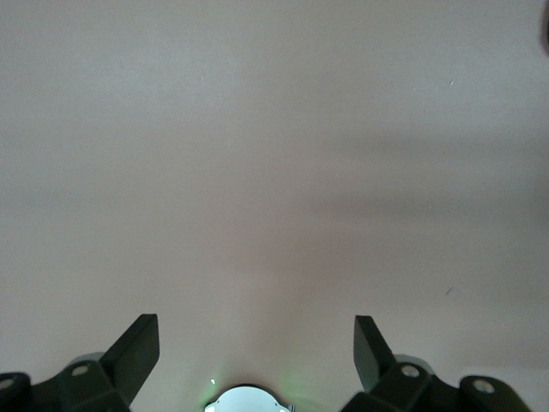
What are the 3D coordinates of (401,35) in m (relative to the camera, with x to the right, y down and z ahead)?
(0.191, -0.267, 0.505)

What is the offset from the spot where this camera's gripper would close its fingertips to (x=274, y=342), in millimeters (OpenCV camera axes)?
(4, 209, 512)

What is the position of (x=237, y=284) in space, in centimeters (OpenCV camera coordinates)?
(-7.7, 14.3, 63.7)

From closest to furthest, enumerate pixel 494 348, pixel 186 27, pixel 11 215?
pixel 186 27 < pixel 11 215 < pixel 494 348

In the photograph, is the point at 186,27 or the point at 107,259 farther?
the point at 107,259

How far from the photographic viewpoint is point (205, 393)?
2.360ft

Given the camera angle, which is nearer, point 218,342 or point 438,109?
point 438,109

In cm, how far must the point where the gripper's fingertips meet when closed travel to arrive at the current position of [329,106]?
44.7

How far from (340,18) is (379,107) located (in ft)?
0.484

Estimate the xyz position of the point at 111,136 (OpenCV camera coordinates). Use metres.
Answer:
(-0.281, -0.123, 0.559)

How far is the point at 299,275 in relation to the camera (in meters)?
0.629

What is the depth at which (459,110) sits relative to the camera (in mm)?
536

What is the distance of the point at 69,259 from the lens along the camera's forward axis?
629 millimetres

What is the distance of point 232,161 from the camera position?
1.858 ft

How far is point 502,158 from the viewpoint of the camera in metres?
0.558

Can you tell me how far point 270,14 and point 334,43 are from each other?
106 mm

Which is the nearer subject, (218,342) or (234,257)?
(234,257)

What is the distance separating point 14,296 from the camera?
65.5cm

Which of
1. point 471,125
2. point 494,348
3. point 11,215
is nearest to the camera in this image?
point 471,125

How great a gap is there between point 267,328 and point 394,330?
0.254 meters

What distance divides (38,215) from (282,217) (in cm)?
44.8

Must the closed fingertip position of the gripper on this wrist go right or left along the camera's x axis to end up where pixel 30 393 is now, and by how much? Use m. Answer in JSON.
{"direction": "left", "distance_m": 0.065}

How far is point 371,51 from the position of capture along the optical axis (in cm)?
51.2

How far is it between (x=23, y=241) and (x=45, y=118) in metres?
0.241

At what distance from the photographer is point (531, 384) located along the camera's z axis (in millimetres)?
696

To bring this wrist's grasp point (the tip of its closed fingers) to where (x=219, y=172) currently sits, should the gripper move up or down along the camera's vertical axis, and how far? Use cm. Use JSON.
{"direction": "up", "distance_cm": 12.5}

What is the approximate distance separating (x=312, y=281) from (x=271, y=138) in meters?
0.278
